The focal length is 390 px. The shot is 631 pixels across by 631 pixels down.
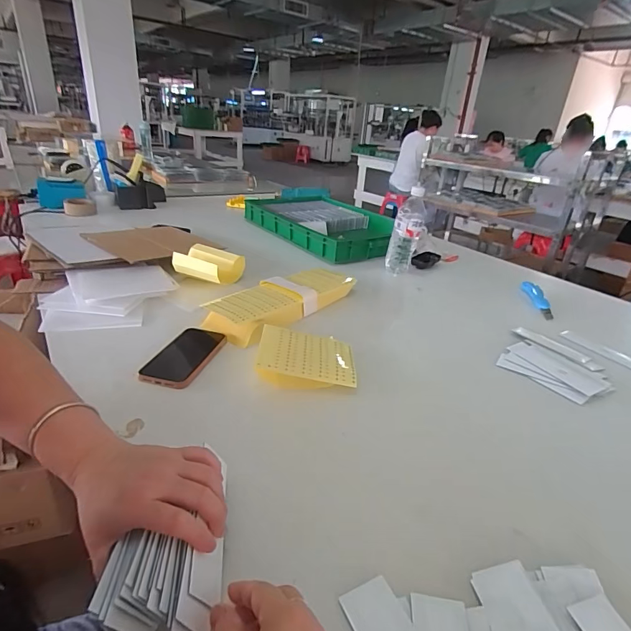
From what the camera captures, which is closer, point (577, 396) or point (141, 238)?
point (577, 396)

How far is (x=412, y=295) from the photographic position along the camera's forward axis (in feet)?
3.060

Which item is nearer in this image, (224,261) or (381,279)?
(224,261)

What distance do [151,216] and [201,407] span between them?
3.674ft

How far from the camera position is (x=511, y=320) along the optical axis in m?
0.836

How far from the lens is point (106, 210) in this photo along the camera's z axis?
4.645 ft

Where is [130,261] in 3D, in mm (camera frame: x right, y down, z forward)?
(-399, -116, 850)

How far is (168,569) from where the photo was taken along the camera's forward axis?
0.295 metres

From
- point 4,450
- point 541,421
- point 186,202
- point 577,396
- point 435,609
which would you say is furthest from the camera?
point 186,202

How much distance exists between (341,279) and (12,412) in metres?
0.641

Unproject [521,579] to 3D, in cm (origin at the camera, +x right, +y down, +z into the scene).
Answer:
(17.4, 22.4, 33.4)

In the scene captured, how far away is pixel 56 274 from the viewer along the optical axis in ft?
2.767

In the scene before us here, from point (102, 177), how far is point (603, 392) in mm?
1694

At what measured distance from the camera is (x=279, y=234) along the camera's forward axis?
1247mm

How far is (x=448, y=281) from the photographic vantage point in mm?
1037

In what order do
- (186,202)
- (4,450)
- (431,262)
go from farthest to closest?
(186,202)
(431,262)
(4,450)

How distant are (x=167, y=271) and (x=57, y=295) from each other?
0.219 meters

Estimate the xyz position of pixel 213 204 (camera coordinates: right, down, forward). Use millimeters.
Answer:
(-428, -464, 1647)

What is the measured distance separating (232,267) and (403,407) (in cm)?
50.8

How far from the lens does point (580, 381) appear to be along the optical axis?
0.628 m

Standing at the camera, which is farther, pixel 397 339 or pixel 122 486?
pixel 397 339

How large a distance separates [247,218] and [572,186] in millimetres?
1938

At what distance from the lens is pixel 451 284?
3.360 ft
